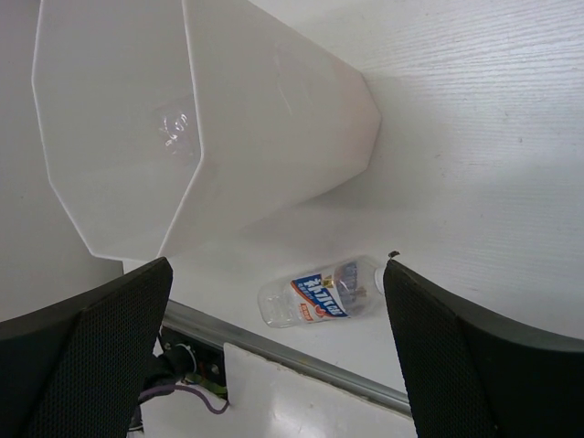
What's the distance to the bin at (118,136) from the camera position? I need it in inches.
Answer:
12.7 in.
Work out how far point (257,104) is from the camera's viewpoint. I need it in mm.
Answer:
211 mm.
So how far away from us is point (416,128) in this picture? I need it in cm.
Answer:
39.3 cm.
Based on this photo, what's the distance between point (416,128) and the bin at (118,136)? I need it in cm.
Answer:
30.3 cm.
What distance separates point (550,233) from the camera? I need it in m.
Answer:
0.332 m.
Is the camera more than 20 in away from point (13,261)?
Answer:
Yes.
